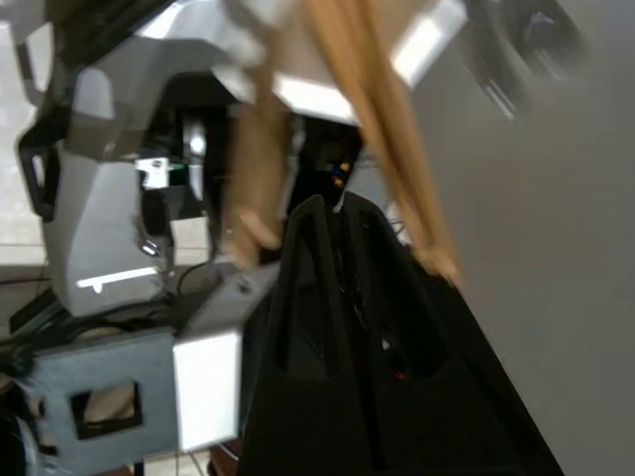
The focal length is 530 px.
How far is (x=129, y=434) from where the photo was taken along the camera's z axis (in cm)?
42.1

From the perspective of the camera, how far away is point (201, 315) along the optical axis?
421 millimetres

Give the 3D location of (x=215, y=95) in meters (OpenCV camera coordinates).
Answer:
(-0.117, -0.162, 0.601)

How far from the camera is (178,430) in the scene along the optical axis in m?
0.445

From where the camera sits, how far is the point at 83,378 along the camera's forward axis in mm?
377

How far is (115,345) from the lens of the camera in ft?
1.236

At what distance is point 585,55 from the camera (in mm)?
579

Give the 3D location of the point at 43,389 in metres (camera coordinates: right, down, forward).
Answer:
(-0.194, 0.107, 0.368)

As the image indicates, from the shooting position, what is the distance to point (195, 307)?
0.430 m

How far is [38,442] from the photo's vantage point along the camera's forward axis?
0.384 metres

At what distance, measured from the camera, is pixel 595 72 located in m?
0.574
